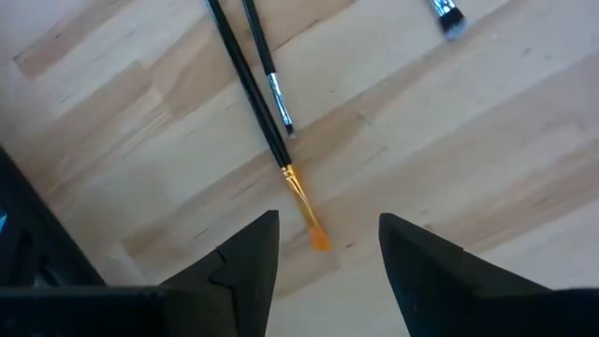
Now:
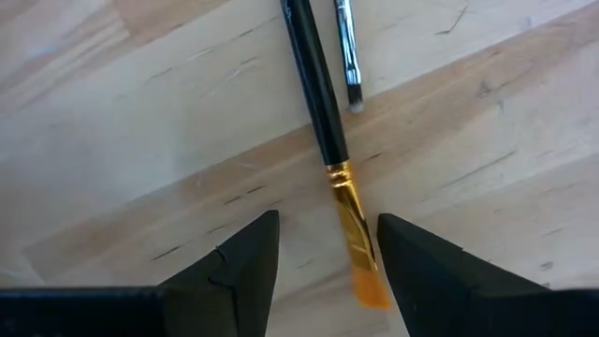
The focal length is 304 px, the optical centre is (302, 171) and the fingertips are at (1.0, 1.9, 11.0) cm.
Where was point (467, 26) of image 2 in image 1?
[342, 86]
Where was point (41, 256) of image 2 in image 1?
[129, 242]
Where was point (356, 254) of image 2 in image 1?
[307, 219]
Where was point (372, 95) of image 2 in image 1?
[299, 129]
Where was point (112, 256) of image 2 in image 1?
[171, 238]
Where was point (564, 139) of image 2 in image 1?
[411, 137]
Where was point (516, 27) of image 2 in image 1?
[367, 84]
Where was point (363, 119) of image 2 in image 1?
[297, 141]
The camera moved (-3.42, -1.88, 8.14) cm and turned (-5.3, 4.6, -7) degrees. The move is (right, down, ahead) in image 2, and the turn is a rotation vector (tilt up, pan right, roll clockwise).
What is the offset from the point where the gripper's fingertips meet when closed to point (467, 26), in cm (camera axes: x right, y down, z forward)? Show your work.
Same point in image 1: (342, 86)
Lens distortion: small
Without the rotation = (342, 86) rotated by (5.3, -4.6, 7) degrees = (330, 60)
Shift in x = 330 − 467 = -137 px
Pixels from centre = 330 − 302 = 28 px
Depth = (focal length × move right − pixels from centre × move ahead) / shift = (304 × (-3.42) − 28 × 8.14) / (-137) = (-1039.68 − 227.92) / (-137) = -1267.6 / (-137) = 9.3 cm
Right of the camera = (x − centre x) × depth / focal length = (467 − 302) × 9.3 / 304 = 5.0 cm
Down from the camera = (y − centre y) × depth / focal length = (26 − 171) × 9.3 / 304 = -4.4 cm
Offset = (right, down, depth) − fingertips = (5.0, -4.4, 9.3) − (1.0, 1.9, 11.0) = (4.0, -6.3, -1.7) cm
Between the fingers? no
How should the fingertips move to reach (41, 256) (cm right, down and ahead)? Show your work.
Same point in image 1: (129, 242)
Lens distortion: small
Without the rotation = (129, 242) rotated by (5.3, -4.6, 7) degrees = (92, 192)
Shift in y = 192 − 256 = -64 px
Pixels from centre = 192 − 171 = 21 px
Depth = (focal length × move down − pixels from centre × move ahead) / shift = (304 × (-1.88) − 21 × 8.14) / (-64) = (-571.52 − 170.94) / (-64) = -742.46 / (-64) = 11.6 cm
Right of the camera ≈ -10.1 cm
Down from the camera ≈ 3.3 cm
Offset = (right, down, depth) − fingertips = (-10.1, 3.3, 11.6) − (1.0, 1.9, 11.0) = (-11.1, 1.4, 0.6) cm
Between the fingers? no
